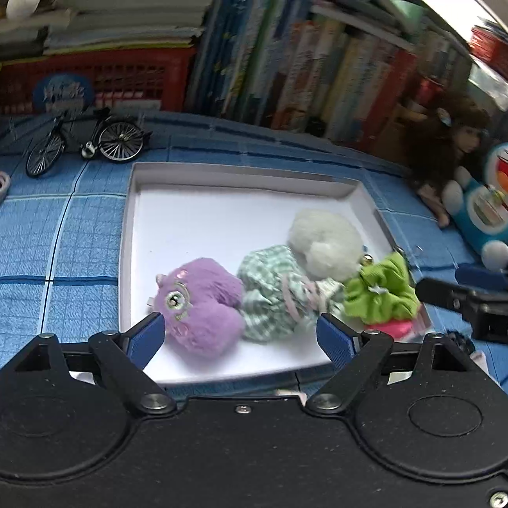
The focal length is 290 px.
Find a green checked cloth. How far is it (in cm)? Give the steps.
Pixel: (269, 272)
Edge pixels: (243, 297), (342, 286)
Size in pixels = sqrt((342 - 243)**2 + (297 - 286)**2) = 100 px
Real size ~ 8.2 cm
Depth = focal length * real size / size in pixels = 290 * 8.2 / 100 = 23.8 cm
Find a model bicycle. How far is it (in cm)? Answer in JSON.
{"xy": [119, 138], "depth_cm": 35.5}
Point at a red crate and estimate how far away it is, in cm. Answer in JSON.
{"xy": [119, 74], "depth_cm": 32.9}
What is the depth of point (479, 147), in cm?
41.0
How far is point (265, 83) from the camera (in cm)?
42.4
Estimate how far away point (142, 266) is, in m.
0.26
